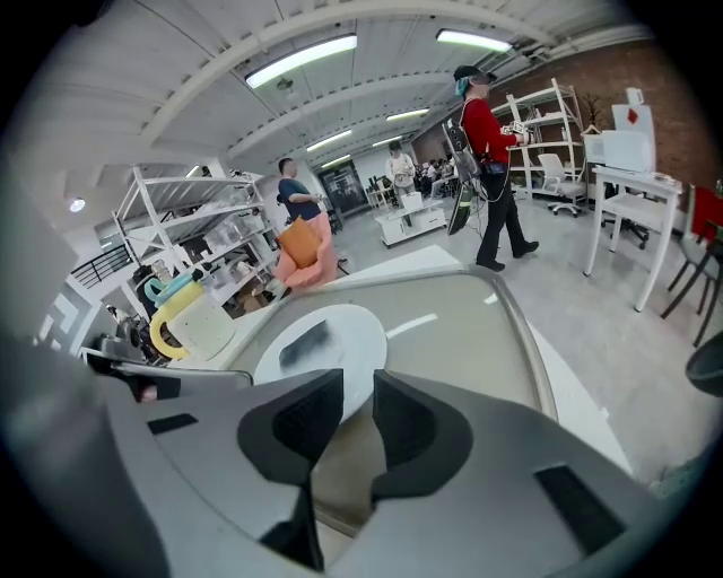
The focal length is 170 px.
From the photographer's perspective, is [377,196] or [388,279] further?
[377,196]

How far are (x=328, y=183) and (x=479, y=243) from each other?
4.565 metres

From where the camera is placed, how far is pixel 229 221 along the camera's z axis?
5.147ft

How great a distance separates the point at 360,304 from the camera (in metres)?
0.225

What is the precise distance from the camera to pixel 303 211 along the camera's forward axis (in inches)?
74.94

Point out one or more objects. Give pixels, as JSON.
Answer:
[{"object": "plate", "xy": [351, 327]}]

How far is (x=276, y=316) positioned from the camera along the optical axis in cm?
29.0

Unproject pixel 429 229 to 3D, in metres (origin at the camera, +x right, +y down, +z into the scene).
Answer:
(1.008, -0.850, 2.301)

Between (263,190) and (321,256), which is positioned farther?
(263,190)

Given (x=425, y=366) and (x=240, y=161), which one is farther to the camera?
(x=240, y=161)

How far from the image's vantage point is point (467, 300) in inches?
6.09

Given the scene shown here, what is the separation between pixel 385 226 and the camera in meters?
2.265

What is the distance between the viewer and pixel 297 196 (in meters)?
1.780

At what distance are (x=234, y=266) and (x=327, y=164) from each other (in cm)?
444.5

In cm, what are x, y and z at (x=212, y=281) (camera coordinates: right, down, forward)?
(-126.7, -5.8, 121.0)

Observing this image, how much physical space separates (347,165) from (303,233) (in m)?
4.159

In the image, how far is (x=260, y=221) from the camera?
2.030m

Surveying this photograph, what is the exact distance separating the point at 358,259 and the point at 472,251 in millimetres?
1528
